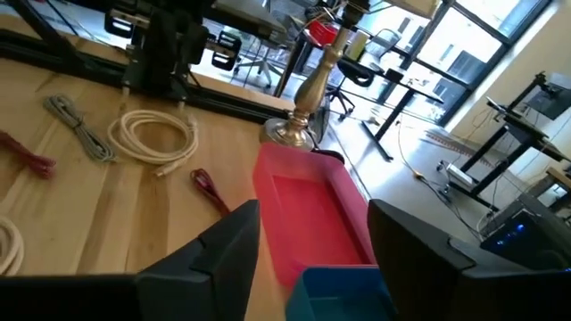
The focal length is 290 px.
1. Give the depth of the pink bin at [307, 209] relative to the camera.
Somewhere near 54.4 centimetres.
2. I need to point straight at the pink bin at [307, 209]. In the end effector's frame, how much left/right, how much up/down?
You'd move 1.9 centimetres right and 22.2 centimetres down.
